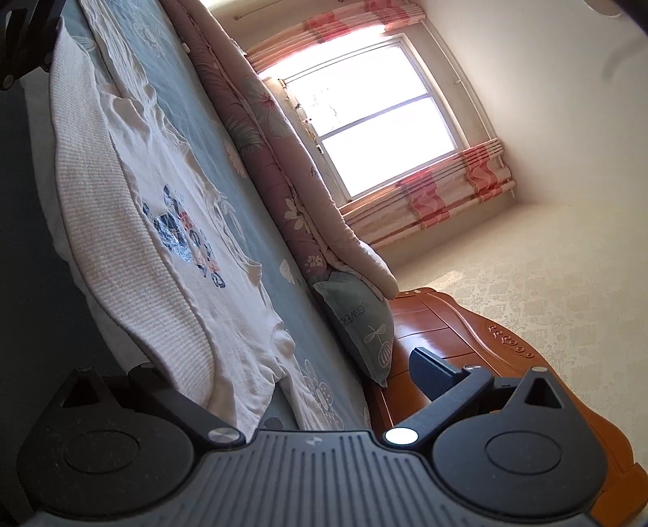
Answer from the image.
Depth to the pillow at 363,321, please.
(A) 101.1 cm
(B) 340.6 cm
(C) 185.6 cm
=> A
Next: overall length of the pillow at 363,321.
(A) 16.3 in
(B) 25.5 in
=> A
